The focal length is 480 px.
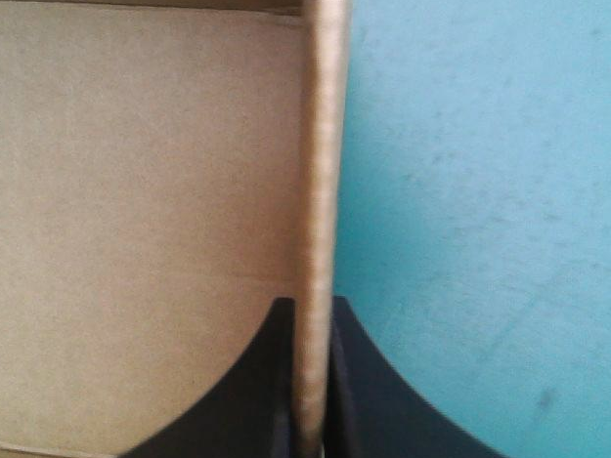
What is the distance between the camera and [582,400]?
0.202 metres

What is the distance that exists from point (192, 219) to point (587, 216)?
0.150 metres

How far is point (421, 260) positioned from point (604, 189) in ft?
0.239

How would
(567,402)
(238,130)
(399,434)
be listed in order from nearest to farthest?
(399,434) → (238,130) → (567,402)

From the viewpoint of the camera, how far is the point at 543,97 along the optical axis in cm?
18.0

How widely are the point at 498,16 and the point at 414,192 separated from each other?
7.2 cm

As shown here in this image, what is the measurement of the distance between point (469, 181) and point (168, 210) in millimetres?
115

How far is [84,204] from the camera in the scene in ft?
0.577

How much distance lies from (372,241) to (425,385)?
6.5 cm

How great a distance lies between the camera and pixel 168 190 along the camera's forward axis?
0.566 feet

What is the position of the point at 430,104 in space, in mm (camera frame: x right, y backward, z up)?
(48, -185, 48)

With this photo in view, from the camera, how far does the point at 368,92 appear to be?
18.7 cm

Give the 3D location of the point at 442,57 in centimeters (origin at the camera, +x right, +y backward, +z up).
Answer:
(5.2, -18.1, 6.5)

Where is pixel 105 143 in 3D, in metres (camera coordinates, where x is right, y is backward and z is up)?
(-0.071, -0.170, 0.030)

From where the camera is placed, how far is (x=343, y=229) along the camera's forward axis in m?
0.198

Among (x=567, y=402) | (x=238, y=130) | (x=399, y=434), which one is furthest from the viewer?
(x=567, y=402)

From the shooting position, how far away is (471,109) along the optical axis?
0.184 metres

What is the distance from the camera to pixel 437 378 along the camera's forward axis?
0.207 m

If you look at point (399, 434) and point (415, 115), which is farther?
point (415, 115)

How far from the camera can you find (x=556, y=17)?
17.4 centimetres

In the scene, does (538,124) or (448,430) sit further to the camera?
(538,124)

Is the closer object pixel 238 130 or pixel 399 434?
pixel 399 434

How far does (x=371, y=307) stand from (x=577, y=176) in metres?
0.094
